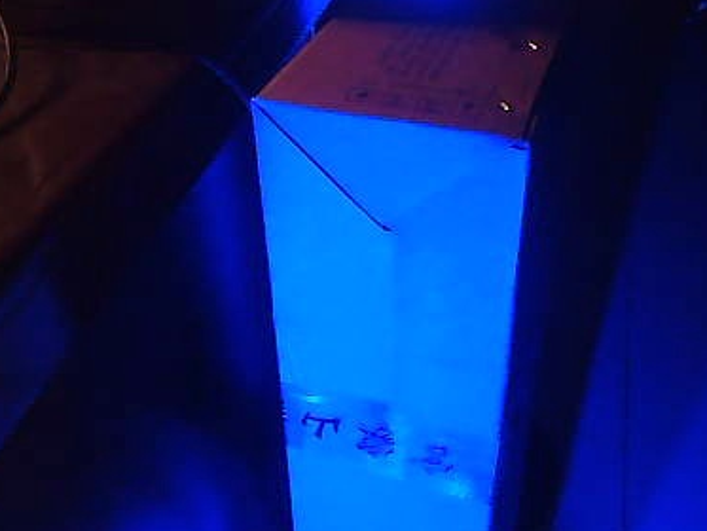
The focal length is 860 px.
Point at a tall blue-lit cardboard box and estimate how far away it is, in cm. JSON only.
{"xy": [391, 131], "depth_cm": 33.9}
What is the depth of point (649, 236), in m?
1.693
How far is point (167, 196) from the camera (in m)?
0.420
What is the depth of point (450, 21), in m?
0.410
